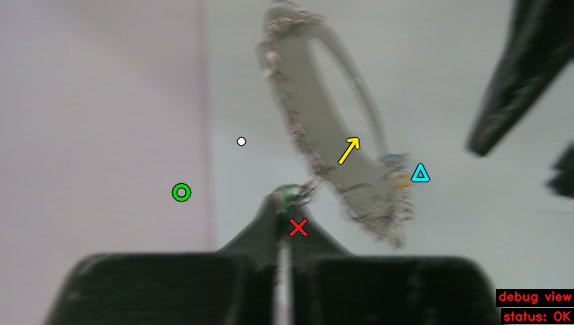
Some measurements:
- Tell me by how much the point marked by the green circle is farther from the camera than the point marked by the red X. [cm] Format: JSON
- {"answer_cm": 62.5}
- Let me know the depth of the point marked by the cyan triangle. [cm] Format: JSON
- {"answer_cm": 38.1}
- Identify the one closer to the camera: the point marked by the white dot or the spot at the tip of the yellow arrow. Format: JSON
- {"answer": "spot at the tip of the yellow arrow"}
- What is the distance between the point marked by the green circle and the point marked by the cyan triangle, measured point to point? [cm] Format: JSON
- {"answer_cm": 55.9}
